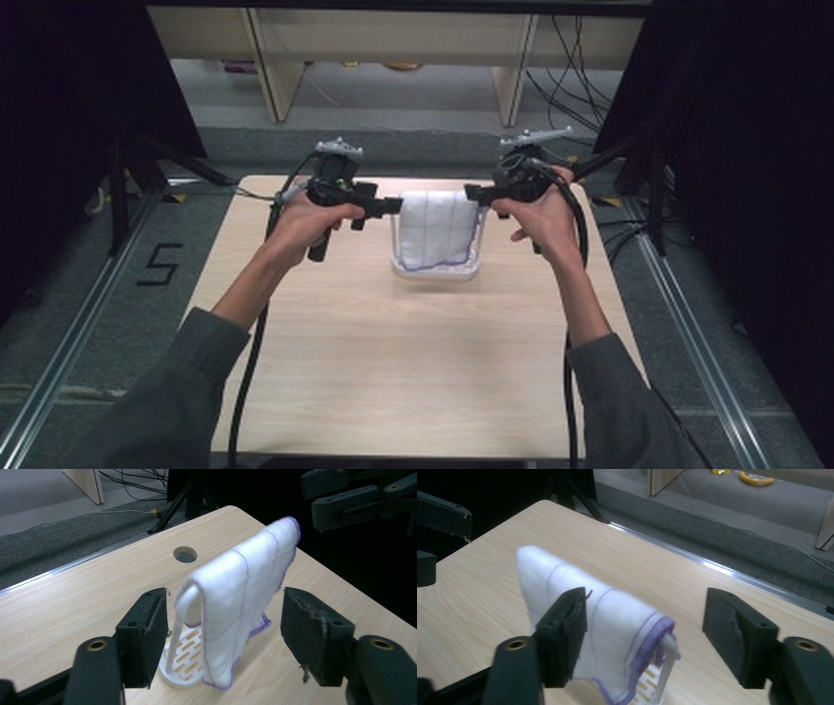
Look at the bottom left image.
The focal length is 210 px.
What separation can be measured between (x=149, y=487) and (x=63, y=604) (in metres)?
1.673

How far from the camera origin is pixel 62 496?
1462 millimetres

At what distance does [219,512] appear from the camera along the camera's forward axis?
559 millimetres

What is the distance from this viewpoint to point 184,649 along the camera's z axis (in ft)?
0.984

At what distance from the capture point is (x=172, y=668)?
254 mm

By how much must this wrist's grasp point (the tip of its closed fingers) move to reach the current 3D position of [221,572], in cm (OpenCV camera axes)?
(-0.1, -1.7, 3.2)

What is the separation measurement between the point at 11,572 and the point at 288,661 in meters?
1.296

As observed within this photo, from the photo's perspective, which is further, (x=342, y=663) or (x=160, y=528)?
(x=160, y=528)

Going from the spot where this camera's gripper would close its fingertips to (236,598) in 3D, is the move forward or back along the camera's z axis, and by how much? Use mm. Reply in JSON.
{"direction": "forward", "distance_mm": 47}

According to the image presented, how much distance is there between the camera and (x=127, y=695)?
0.261 m

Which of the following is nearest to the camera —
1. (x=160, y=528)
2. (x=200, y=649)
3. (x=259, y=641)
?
(x=200, y=649)

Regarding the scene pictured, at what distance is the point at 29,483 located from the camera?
1.479 metres

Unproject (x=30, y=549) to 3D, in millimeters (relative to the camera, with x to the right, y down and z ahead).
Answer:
(-947, -198, 1129)

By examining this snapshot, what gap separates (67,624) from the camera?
0.302 meters

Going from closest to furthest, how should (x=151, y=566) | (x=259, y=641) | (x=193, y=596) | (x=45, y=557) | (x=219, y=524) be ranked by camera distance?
(x=193, y=596) < (x=259, y=641) < (x=151, y=566) < (x=219, y=524) < (x=45, y=557)

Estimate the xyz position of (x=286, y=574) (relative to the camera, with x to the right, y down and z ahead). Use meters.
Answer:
(0.166, -0.027, 0.455)

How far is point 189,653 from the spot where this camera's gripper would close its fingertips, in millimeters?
206

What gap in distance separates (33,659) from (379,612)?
59.5cm

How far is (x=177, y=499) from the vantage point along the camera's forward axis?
135.5 centimetres

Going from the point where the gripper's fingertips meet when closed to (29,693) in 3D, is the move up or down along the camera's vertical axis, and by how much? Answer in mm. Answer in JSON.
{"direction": "down", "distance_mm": 20}

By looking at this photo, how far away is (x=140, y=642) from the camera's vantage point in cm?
6.2

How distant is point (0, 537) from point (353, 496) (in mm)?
1585

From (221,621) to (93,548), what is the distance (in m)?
1.286

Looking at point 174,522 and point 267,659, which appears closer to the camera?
point 267,659

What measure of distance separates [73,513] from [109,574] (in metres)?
1.312

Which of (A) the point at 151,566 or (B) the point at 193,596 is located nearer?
(B) the point at 193,596

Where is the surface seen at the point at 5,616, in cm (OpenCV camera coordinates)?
(-28.0, 4.1, 29.3)
